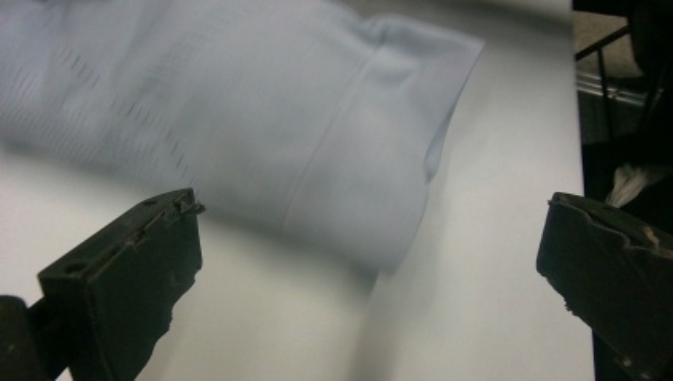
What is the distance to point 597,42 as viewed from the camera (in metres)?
1.00

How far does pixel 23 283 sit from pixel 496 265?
241 mm

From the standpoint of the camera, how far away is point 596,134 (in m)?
0.94

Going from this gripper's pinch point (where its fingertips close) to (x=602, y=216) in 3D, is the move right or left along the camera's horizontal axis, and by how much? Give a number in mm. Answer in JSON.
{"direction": "right", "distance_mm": 47}

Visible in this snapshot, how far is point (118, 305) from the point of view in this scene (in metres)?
0.06

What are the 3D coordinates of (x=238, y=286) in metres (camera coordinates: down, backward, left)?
(0.048, -0.173, 0.049)

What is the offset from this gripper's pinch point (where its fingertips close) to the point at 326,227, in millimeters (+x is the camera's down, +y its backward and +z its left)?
(11, -56, 15)

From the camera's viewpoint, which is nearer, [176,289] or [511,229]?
[176,289]

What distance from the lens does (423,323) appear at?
16.6 centimetres

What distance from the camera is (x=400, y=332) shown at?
0.539ft

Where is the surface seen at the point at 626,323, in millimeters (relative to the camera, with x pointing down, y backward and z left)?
(26, -66, -56)

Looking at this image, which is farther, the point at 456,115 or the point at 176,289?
the point at 456,115

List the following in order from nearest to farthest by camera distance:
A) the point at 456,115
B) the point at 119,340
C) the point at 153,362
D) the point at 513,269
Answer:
1. the point at 119,340
2. the point at 153,362
3. the point at 513,269
4. the point at 456,115

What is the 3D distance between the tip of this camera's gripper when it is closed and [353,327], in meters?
0.08

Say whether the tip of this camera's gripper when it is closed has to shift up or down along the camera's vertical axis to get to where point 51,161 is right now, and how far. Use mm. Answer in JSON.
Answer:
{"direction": "up", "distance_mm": 25}

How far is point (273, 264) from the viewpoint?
17.9 cm

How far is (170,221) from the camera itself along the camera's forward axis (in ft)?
0.25

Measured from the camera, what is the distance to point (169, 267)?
7.5cm

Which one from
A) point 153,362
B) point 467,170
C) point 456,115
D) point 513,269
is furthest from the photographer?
point 456,115

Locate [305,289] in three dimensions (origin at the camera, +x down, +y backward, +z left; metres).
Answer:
(0.050, -0.173, 0.016)

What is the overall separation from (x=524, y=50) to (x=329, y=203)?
0.694ft

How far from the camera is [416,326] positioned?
0.17 meters

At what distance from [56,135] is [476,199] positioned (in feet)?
0.81

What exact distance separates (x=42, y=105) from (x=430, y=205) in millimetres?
242

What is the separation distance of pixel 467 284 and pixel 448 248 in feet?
0.07

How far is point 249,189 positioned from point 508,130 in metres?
0.17

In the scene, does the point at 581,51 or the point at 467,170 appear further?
the point at 581,51
